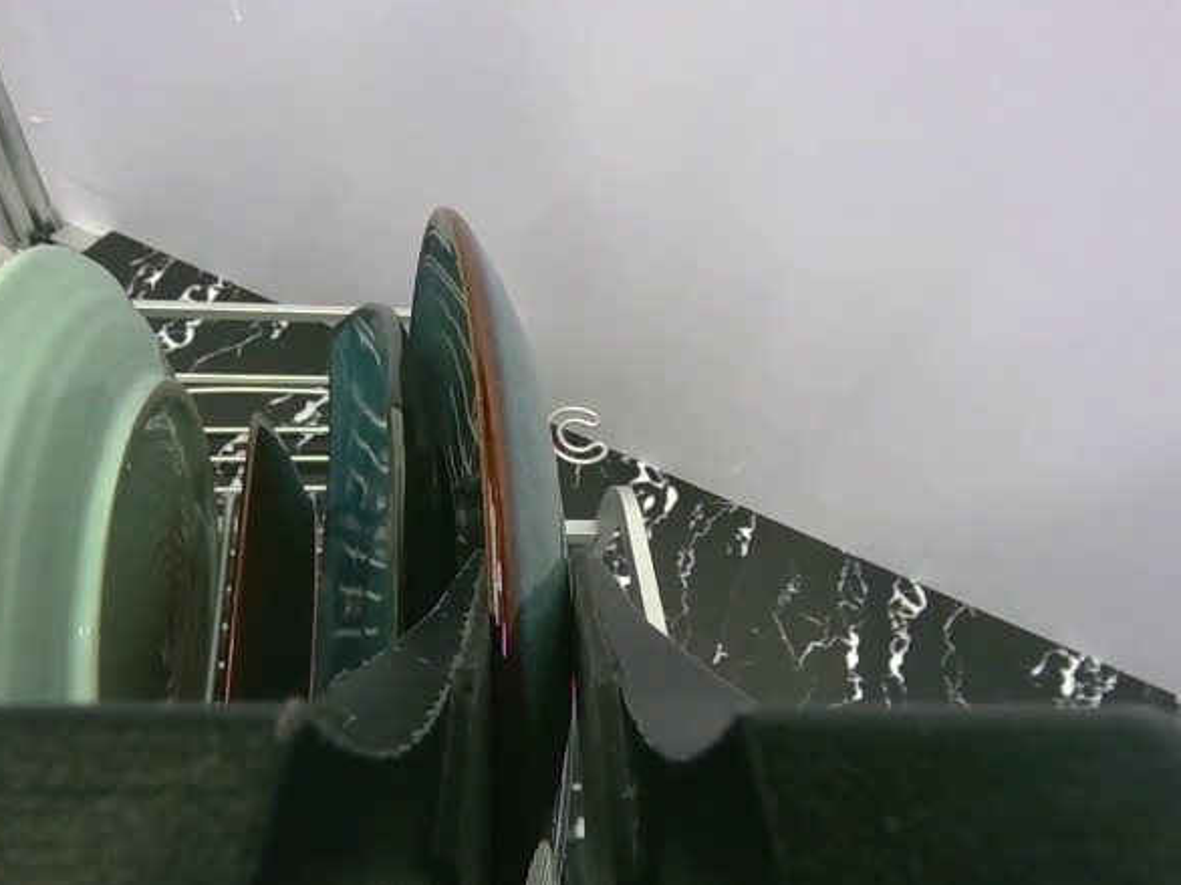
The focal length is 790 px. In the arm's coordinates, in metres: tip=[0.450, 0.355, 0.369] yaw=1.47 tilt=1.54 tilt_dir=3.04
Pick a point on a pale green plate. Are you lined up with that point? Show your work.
Pale green plate: at (55, 537)
Going straight down, the gripper lands at: (534, 573)
Error right in the image ≈ -0.090 m
Error up in the image ≈ 0.004 m
Image right, in the arm's axes = (cos(yaw), sin(yaw)) = (cos(1.47), sin(1.47)) = (0.101, 0.995)
Image up, in the arm's axes = (-sin(yaw), cos(yaw)) = (-0.995, 0.101)
Move = error right * image right + error up * image up = -0.090 * (0.101, 0.995) + 0.004 * (-0.995, 0.101) = (-0.013, -0.089) m
Target = tip + move = (0.450, 0.355) + (-0.013, -0.089) = (0.437, 0.266) m
Length of the move = sqrt((-0.013)^2 + (-0.089)^2) = 0.090 m
Lined up (within 0.02 m)? 0.090 >= 0.02, so no
